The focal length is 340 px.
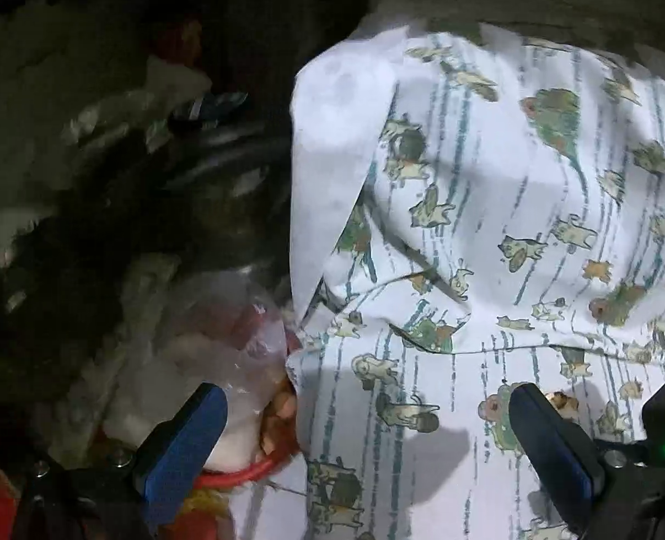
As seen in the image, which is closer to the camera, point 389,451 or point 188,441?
point 188,441

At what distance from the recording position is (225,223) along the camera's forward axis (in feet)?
1.05

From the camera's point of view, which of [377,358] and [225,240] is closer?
[377,358]

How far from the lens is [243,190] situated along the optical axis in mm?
293

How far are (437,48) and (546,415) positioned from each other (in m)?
0.30

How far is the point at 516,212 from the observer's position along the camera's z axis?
0.879 ft

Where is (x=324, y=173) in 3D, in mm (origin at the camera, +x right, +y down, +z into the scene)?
(-7, -73, 250)

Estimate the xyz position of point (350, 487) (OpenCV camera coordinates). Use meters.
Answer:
(0.010, 0.172, 0.229)

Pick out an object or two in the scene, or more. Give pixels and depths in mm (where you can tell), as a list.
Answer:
- clear plastic bag (237, 351)
- red bowl (237, 475): 316 mm

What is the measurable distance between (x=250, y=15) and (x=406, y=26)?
17.4 centimetres

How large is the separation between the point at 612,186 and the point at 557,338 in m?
0.18

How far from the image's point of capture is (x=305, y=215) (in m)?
0.27

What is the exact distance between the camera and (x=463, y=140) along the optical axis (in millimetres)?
248

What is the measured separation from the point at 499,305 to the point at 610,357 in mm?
161

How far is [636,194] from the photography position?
0.797 feet

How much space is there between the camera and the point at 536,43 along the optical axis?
0.762ft

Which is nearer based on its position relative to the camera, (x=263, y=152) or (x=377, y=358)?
(x=263, y=152)

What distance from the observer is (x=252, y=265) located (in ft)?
1.27
